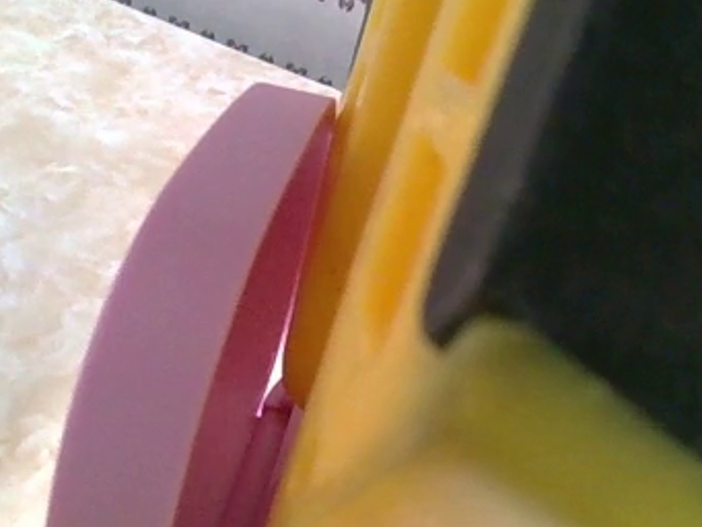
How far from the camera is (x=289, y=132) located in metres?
0.073

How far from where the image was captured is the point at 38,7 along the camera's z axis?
0.653 meters

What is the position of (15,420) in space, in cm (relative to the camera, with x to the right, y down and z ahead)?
(-14.1, 6.7, 34.5)

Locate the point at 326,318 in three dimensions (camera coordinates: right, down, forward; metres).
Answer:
(-0.002, 0.005, 0.073)

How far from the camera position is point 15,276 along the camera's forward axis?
16.27 inches

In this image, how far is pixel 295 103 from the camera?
0.254 feet

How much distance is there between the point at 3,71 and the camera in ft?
1.850

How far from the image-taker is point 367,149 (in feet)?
0.230

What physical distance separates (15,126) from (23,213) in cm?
9.0

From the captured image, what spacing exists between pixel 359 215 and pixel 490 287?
42 mm

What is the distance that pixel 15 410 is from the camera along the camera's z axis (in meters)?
0.349

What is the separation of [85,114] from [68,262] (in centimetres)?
15.5

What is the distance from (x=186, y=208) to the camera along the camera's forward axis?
64mm

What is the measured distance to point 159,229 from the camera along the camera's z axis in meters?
0.063

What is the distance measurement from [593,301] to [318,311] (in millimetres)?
46

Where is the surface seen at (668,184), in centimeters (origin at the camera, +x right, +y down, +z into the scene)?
(1.1, -0.3, 2.9)
